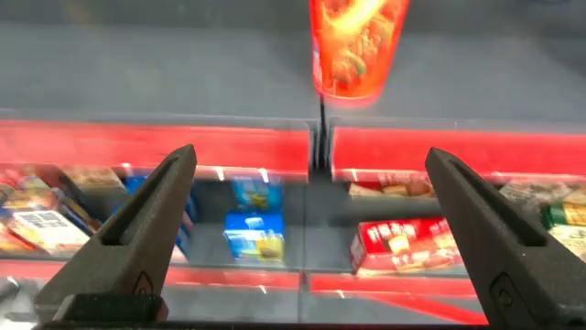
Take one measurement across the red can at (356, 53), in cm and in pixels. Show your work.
Actual size ~ 6.2 cm
Opposite edges: (313, 53), (394, 53)
Size in the image = 394 - 313 = 81 px
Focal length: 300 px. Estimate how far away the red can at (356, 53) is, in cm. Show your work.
Depth = focal length * actual size / size in the image = 300 * 6.2 / 81 = 23.0 cm
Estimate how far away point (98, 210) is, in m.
0.600
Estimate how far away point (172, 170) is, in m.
0.103
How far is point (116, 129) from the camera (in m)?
0.251
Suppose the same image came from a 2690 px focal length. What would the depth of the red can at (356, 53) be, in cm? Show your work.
Depth = focal length * actual size / size in the image = 2690 * 6.2 / 81 = 205.9 cm
